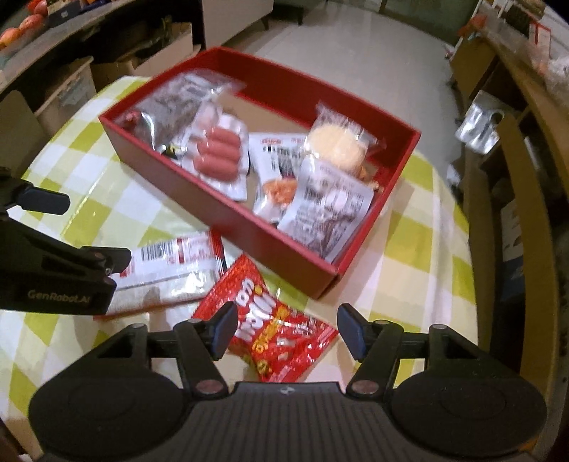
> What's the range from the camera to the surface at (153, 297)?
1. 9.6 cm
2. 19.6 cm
2
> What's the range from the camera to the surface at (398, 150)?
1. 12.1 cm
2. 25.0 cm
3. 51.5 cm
2
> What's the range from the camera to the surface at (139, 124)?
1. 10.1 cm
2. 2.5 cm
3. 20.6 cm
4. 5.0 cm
3
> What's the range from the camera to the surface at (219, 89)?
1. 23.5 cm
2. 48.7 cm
1
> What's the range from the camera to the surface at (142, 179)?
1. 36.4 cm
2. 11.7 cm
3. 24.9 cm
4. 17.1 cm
3
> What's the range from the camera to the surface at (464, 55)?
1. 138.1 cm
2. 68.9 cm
2
